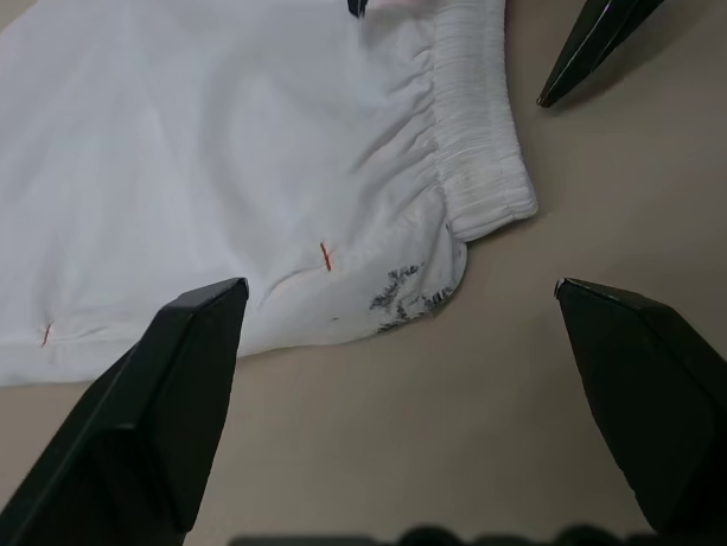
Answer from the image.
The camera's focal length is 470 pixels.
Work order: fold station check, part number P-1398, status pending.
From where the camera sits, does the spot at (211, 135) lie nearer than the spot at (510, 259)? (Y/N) N.
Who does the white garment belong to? Can't tell from the photo.
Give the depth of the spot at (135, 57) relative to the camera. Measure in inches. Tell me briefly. I'd estimate 10.0 in.
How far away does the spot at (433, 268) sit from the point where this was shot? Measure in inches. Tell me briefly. The spot at (433, 268) sits about 6.0 in away.
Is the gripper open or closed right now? The gripper is open, with its jaws spread wide apart.
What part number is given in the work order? P-1398
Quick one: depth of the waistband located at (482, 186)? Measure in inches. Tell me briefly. Depth: 6.0 in.
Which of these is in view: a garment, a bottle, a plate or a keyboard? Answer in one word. Garment
